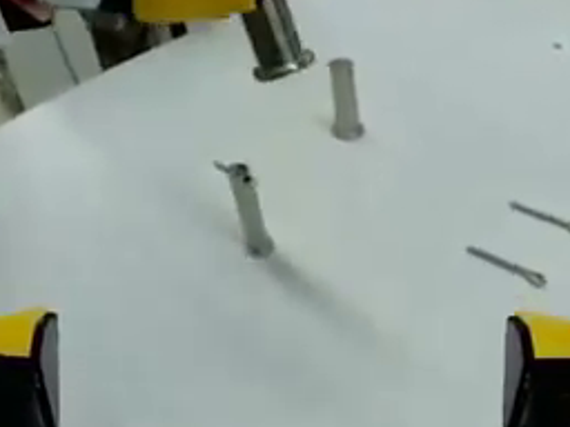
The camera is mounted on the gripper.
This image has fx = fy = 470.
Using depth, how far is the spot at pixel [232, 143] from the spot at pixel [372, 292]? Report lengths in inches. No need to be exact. about 8in
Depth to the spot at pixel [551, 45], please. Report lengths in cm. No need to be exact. about 44cm
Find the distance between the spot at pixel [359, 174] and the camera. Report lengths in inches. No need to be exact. about 14in
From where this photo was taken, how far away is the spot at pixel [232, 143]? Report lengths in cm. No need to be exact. about 41cm
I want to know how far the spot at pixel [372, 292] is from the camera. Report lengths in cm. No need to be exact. about 26cm
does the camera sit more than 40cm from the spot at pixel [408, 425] no
